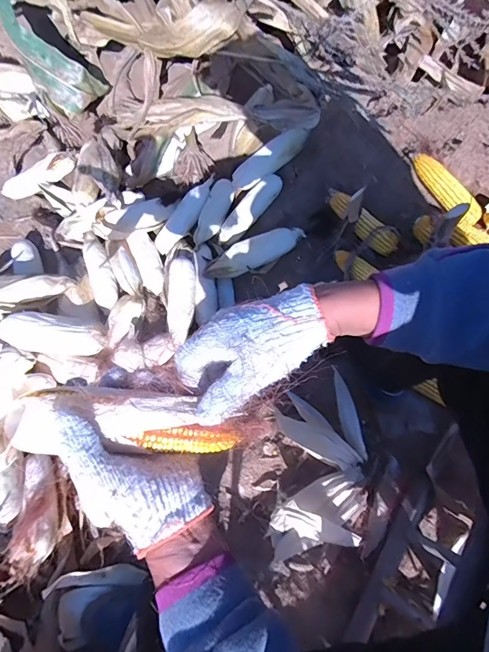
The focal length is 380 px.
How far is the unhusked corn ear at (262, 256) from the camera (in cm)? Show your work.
Edges: (205, 271), (305, 235)
Real size ≈ 22.8 cm
Size in pixels = √((305 - 205)² + (271 - 235)²) = 106 px
Depth = focal length · real size / size in pixels = 380 · 22.8 / 106 = 81.7 cm
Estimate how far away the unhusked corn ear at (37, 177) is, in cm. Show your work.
Edges: (6, 197), (73, 156)
Real size ≈ 19.4 cm
Size in pixels = √((73 - 6)² + (197 - 156)²) = 79 px
Depth = focal length · real size / size in pixels = 380 · 19.4 / 79 = 93.3 cm
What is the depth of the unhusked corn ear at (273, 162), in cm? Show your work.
Edges: (233, 186), (308, 130)
Real size ≈ 21.1 cm
Size in pixels = √((308 - 233)² + (186 - 130)²) = 94 px
Depth = focal length · real size / size in pixels = 380 · 21.1 / 94 = 85.3 cm
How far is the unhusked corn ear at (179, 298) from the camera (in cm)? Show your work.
Edges: (180, 250), (180, 345)
Real size ≈ 19.6 cm
Size in pixels = 345 - 250 = 95 px
Depth = focal length · real size / size in pixels = 380 · 19.6 / 95 = 78.4 cm
